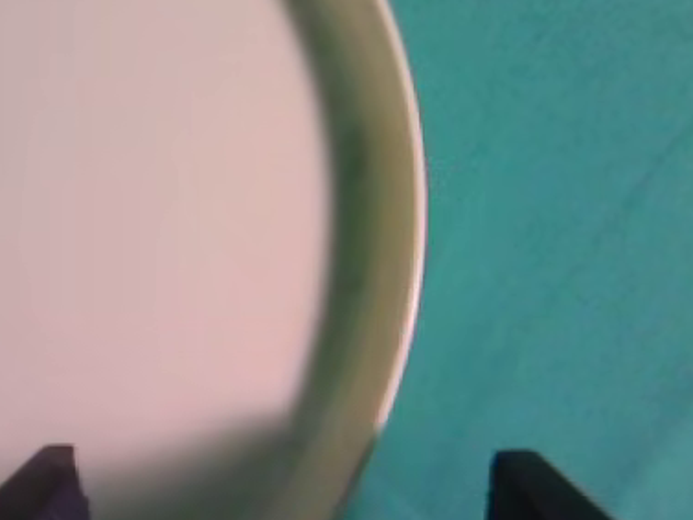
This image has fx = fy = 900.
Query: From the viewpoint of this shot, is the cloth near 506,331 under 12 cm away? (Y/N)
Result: N
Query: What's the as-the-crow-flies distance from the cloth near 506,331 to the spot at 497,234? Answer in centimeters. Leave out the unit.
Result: 2.0
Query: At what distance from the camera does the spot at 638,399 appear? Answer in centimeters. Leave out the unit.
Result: 18.6
